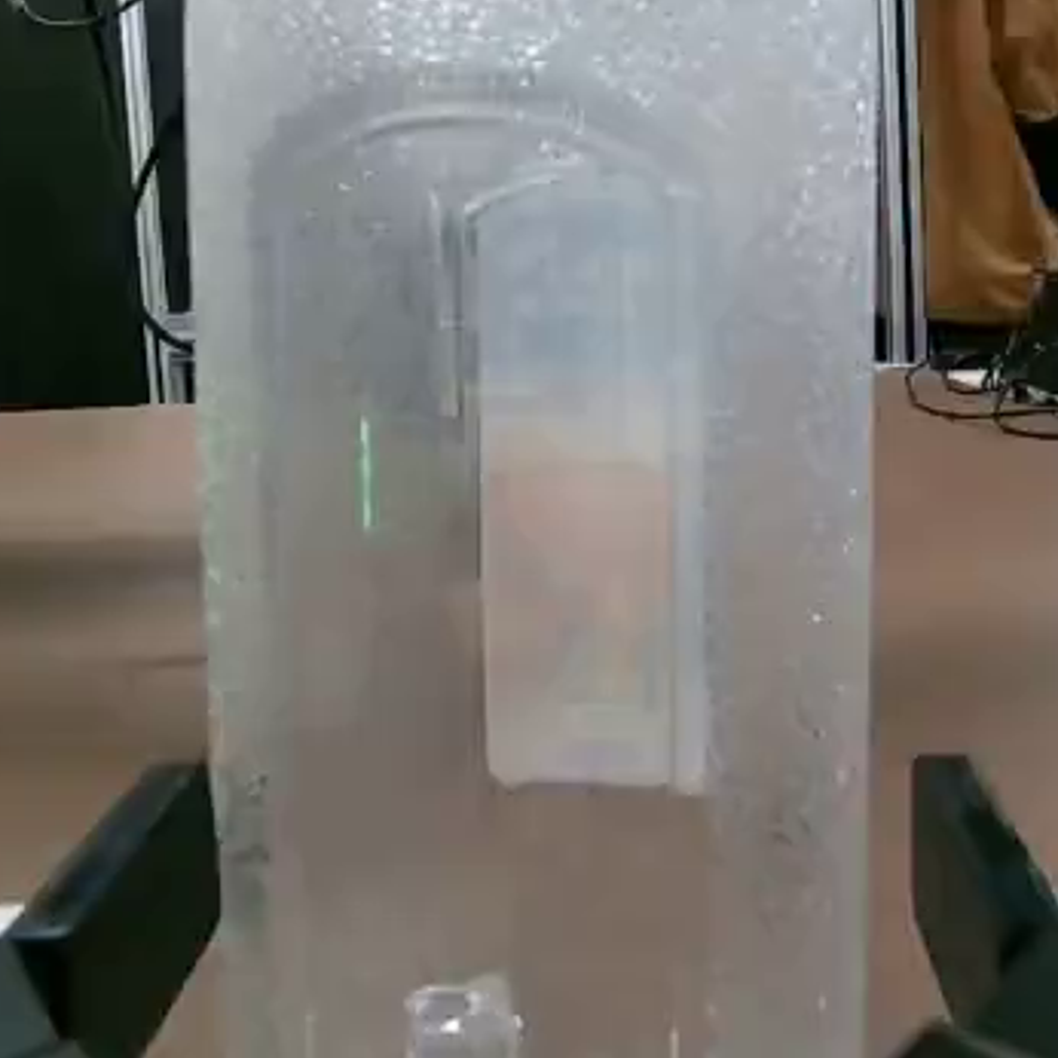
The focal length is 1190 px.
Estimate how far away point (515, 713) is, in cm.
13.1
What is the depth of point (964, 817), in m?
0.123
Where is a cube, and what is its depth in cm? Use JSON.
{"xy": [463, 1038], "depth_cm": 13.2}
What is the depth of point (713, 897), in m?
0.134
